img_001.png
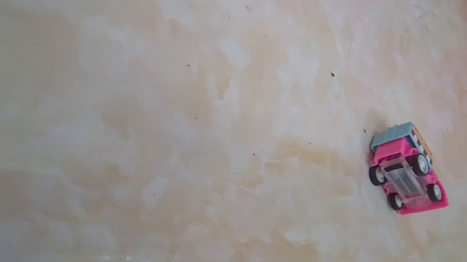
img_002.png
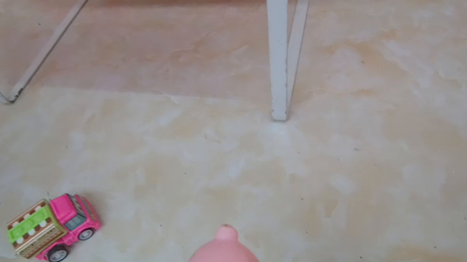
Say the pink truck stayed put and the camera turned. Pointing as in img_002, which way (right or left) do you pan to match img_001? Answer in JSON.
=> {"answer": "left"}
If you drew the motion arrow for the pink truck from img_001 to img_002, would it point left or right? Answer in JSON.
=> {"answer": "left"}
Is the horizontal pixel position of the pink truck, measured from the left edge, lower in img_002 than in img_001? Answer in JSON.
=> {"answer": "yes"}
